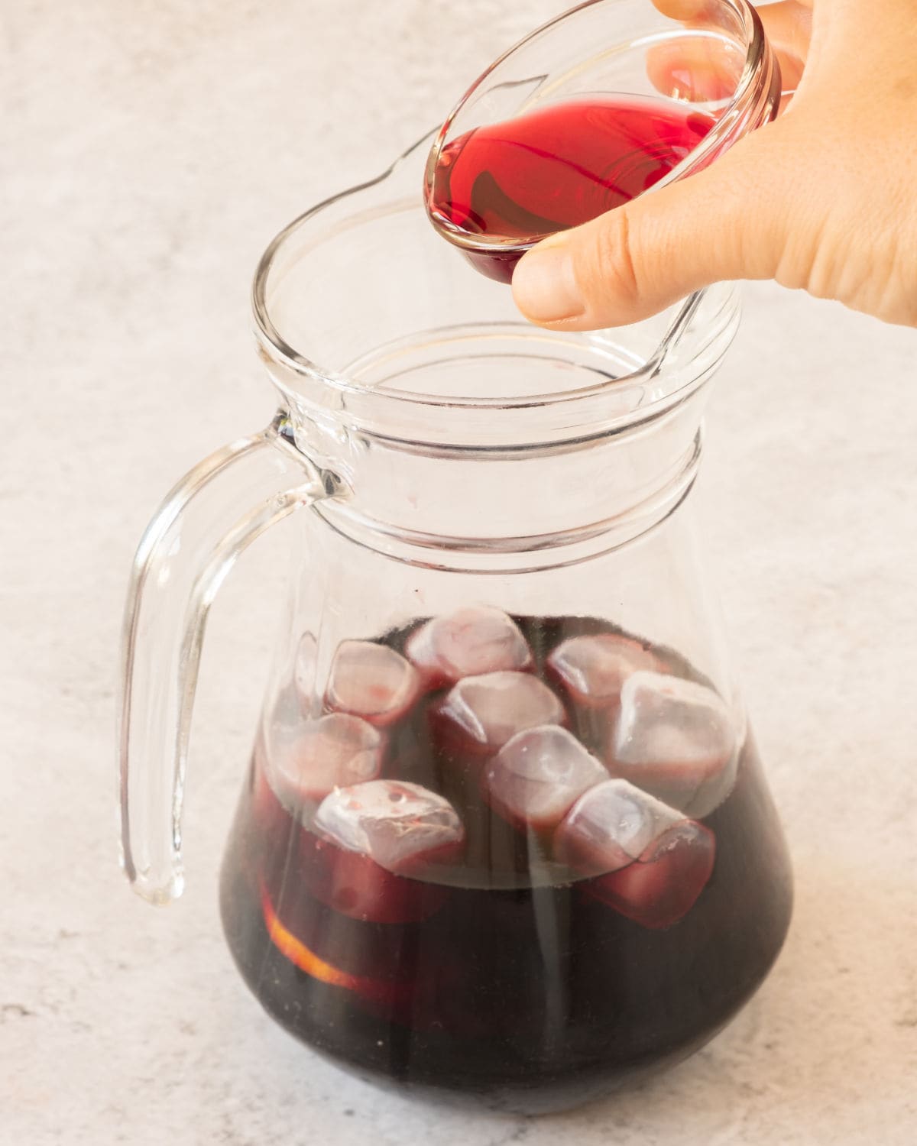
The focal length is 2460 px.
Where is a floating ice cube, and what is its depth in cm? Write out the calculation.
Pixel: (636, 853)
Edges: (571, 809), (699, 894)
Apparent span = sqrt((699 - 571)^2 + (894 - 809)^2) = 154 px
Physical span: about 3.7 cm
Distance from the camera = focal length * physical span / apparent span = 2460 * 3.7 / 154 = 59.1 cm
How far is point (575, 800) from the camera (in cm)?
58.2
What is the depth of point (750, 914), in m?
0.621
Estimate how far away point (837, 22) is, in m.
0.575
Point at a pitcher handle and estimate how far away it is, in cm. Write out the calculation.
Pixel: (180, 625)
Edges: (132, 886), (283, 412)
Apparent span = sqrt((283 - 132)^2 + (886 - 412)^2) = 497 px
Physical span: about 11.6 cm
Distance from the camera = focal length * physical span / apparent span = 2460 * 11.6 / 497 = 57.4 cm
